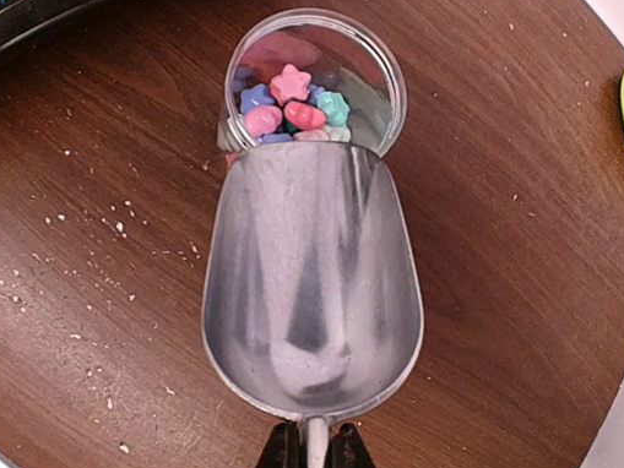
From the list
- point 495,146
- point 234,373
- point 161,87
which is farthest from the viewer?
point 495,146

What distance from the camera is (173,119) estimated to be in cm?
25.2

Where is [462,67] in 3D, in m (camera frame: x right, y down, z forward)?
(0.127, -0.139, 0.315)

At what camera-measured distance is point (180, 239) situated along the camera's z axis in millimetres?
249

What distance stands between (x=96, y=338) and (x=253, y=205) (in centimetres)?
17.5

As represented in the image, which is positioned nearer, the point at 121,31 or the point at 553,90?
the point at 121,31

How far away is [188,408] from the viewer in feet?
0.79

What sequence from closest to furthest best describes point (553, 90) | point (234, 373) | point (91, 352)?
1. point (234, 373)
2. point (91, 352)
3. point (553, 90)

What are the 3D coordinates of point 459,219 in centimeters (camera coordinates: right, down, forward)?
(11.0, -1.0, 30.0)

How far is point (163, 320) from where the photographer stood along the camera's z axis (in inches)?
9.53

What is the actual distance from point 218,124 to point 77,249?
0.12m

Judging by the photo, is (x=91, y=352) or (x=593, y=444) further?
(x=593, y=444)

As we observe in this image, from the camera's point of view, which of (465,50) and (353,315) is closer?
(353,315)

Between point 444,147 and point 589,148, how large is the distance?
18.7 centimetres

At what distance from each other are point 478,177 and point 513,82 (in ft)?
0.35

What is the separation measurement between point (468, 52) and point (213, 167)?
0.24 meters

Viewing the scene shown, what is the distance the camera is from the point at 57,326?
224 millimetres

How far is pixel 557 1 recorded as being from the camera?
0.36 metres

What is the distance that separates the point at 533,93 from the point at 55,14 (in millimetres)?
379

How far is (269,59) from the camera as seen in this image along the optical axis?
18.6 centimetres

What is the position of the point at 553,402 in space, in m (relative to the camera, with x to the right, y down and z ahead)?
(0.220, 0.155, 0.315)

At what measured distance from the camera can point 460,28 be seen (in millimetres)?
319

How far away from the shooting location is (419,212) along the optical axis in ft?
0.95
